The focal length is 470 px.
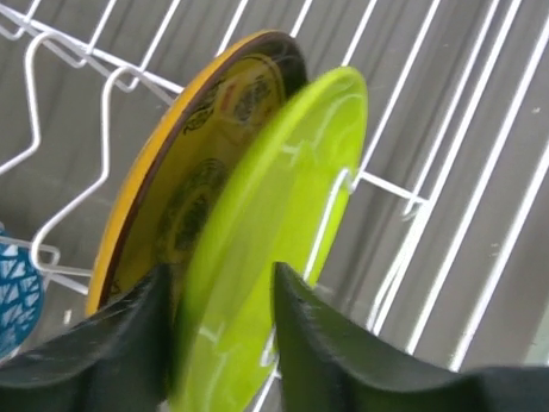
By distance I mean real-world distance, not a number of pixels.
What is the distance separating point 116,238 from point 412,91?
214 mm

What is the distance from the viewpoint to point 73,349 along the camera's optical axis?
78 mm

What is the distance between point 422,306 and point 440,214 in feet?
0.176

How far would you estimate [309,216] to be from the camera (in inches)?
7.13

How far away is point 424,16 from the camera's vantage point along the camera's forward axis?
276 millimetres

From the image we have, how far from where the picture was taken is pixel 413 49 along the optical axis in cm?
27.4

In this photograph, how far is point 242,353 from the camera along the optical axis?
0.166m

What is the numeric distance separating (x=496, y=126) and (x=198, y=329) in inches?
9.15

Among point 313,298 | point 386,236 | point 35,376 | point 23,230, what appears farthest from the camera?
point 386,236

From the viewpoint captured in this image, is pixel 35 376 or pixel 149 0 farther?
pixel 149 0

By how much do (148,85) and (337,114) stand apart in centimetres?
12.6

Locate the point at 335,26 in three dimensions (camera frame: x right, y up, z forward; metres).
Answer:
(0.034, 0.101, 0.266)

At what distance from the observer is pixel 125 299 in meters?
0.106

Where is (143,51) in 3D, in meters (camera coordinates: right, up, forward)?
(-0.070, 0.083, 0.246)

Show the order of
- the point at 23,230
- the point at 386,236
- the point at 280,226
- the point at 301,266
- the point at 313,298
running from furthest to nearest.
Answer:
the point at 386,236 > the point at 23,230 > the point at 301,266 > the point at 280,226 > the point at 313,298

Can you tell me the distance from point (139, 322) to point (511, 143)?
260 mm

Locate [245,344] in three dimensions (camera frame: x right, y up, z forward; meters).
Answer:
(-0.010, -0.050, 0.166)

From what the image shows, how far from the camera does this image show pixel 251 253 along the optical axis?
0.149 metres

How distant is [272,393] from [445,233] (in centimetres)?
13.4

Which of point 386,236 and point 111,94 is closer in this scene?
point 111,94

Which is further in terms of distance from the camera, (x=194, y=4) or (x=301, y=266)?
(x=194, y=4)

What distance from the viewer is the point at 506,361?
0.284 meters

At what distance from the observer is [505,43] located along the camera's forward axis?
0.935 feet
